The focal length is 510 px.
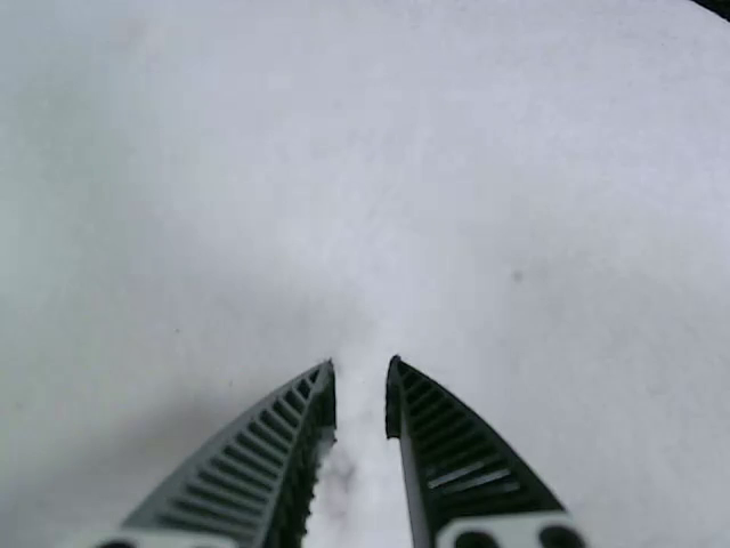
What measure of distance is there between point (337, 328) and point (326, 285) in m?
0.014

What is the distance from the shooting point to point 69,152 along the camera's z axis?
16.8cm

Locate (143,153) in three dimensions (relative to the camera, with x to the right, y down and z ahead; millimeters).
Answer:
(-74, -40, 172)

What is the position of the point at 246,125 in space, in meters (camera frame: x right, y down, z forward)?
(-0.041, -0.053, 0.183)

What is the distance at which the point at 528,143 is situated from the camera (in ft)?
0.654

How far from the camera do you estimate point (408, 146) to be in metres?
0.190

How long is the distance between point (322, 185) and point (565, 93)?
0.110m

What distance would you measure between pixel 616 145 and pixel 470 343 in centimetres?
10.5

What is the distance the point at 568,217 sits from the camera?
19.1cm

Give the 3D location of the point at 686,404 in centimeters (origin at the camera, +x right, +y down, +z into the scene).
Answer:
(10.8, 4.4, 17.4)

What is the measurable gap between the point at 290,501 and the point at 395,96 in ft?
0.505

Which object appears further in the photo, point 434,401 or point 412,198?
point 412,198

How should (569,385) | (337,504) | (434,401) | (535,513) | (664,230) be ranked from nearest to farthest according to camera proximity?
(535,513) → (434,401) → (337,504) → (569,385) → (664,230)

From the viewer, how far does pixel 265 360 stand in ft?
0.511

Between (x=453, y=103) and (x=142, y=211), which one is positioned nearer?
(x=142, y=211)

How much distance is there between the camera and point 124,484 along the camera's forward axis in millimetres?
139

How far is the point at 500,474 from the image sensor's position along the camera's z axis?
0.284 ft

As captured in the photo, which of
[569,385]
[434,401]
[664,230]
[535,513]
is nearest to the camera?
[535,513]

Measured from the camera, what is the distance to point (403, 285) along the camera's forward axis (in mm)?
172

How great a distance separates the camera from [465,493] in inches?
3.27

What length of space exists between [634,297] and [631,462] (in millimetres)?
57

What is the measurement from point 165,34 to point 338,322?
12.4cm

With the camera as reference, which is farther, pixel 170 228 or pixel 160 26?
pixel 160 26
